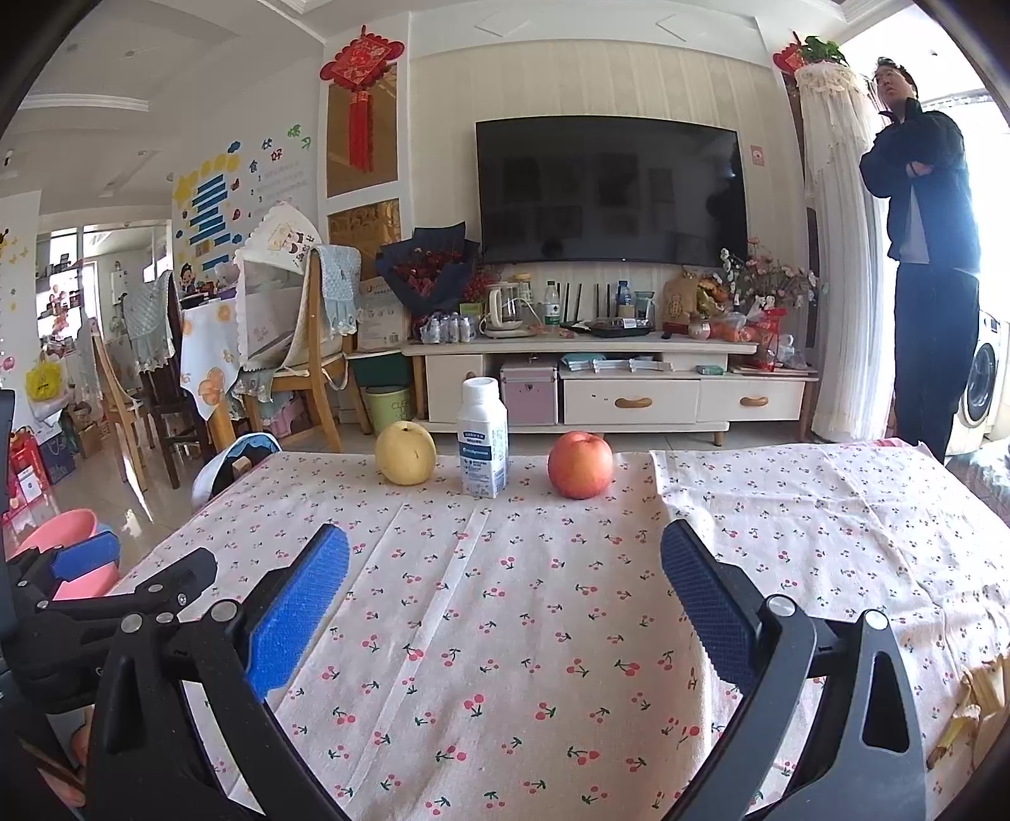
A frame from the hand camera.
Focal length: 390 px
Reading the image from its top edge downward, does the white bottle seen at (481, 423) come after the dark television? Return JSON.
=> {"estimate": "yes"}
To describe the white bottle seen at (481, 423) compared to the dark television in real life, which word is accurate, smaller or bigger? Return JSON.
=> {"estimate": "smaller"}
